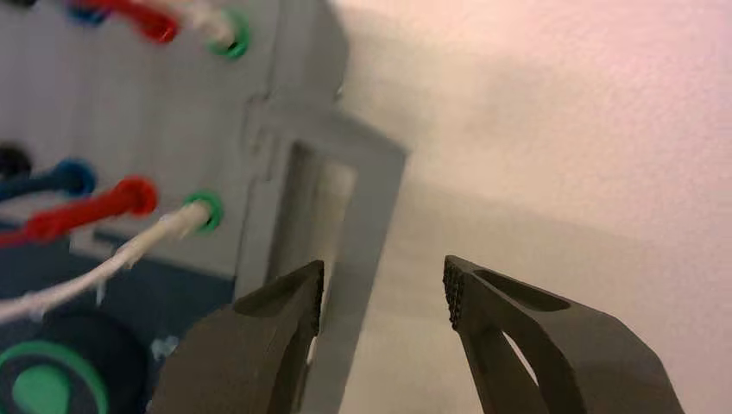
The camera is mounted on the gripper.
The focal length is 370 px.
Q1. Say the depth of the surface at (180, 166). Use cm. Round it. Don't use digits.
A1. Twelve centimetres

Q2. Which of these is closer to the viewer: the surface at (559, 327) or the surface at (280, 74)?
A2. The surface at (559, 327)

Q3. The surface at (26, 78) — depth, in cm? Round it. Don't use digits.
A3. Twelve centimetres

